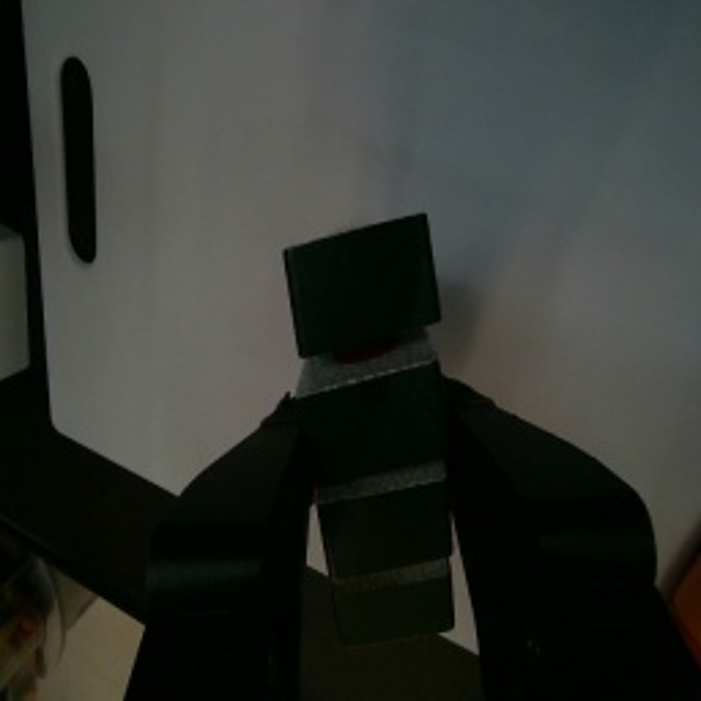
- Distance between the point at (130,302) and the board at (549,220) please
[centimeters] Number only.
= 19.8
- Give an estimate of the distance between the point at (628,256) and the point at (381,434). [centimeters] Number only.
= 10.3
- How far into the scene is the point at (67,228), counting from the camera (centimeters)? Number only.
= 22.3
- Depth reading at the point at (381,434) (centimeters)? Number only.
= 9.7
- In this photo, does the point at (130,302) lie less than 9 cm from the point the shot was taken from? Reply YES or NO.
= NO
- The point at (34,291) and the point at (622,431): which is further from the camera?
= point at (34,291)
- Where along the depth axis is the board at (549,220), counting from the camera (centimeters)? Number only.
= 14.7
